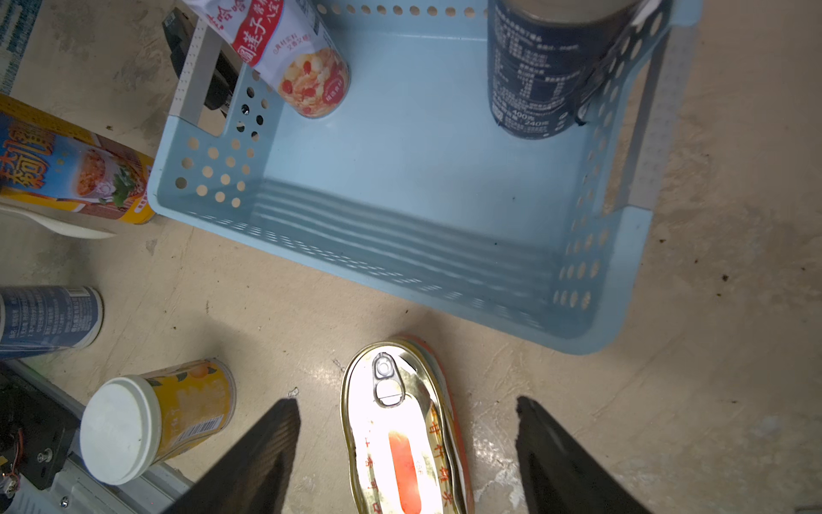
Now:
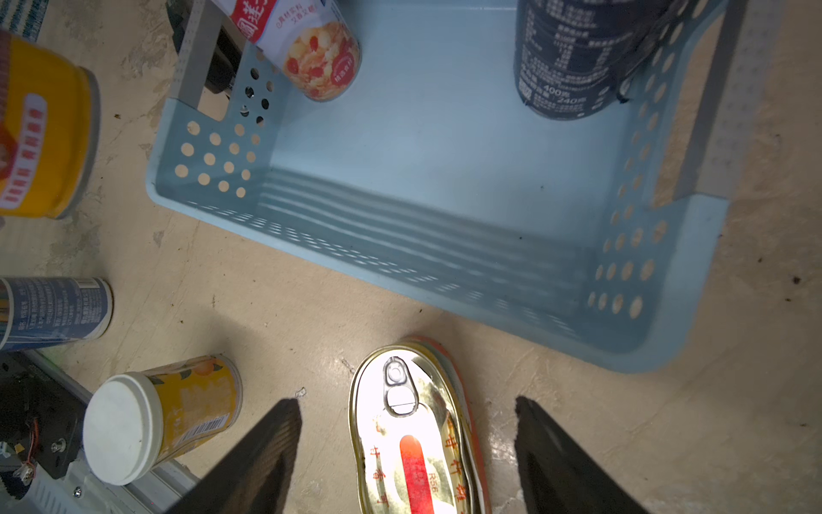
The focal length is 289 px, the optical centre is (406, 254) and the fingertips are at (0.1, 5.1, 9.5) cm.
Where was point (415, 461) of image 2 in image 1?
[402, 448]
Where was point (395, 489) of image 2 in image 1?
[384, 476]
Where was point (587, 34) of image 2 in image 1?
[543, 72]
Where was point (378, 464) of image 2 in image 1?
[368, 453]
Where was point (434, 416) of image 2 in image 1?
[419, 406]
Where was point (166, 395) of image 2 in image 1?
[163, 396]
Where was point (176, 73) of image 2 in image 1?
[178, 92]
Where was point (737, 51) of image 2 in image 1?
[657, 92]
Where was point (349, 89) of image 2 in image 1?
[339, 107]
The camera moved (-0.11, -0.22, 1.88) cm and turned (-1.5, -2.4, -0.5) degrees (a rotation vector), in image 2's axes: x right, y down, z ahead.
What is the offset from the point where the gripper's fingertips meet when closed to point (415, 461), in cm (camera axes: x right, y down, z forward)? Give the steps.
Match in image 1: (402, 448)
Lens distortion: small
Without the rotation = (402, 448) rotated by (1.5, 2.4, 0.5) degrees = (412, 437)
Parallax in y = 437 - 461 = -24 px
Pixels from centre = 437 - 254 = 183 px
Depth = (focal length · move down - pixels from centre · move ahead) / parallax = (289 · (-0.22) - 183 · 1.88) / (-24) = (-63.58 - 344.04) / (-24) = -407.62 / (-24) = 17.0 cm
Right of the camera ≈ 0.6 cm
Down from the camera ≈ 11.4 cm
Offset = (right, down, depth) - fingertips = (0.6, 11.4, 17.0) - (0.1, 5.1, 9.5) = (0.5, 6.3, 7.5) cm
Between the fingers? no
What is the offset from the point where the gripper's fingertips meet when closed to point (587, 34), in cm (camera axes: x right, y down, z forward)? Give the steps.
Match in image 1: (543, 72)
Lens distortion: small
Without the rotation = (543, 72) rotated by (1.5, 2.4, 0.5) degrees = (562, 58)
Parallax in x = 562 - 587 = -25 px
Pixels from centre = 562 - 406 = 156 px
Depth = (focal length · move right - pixels from centre · move ahead) / parallax = (289 · (-0.11) - 156 · 1.88) / (-25) = (-31.79 - 293.28) / (-25) = -325.07 / (-25) = 13.0 cm
Right of the camera ≈ 8.2 cm
Down from the camera ≈ -9.2 cm
Offset = (right, down, depth) - fingertips = (8.2, -9.2, 13.0) - (0.1, 5.1, 9.5) = (8.1, -14.3, 3.5) cm
Between the fingers? no
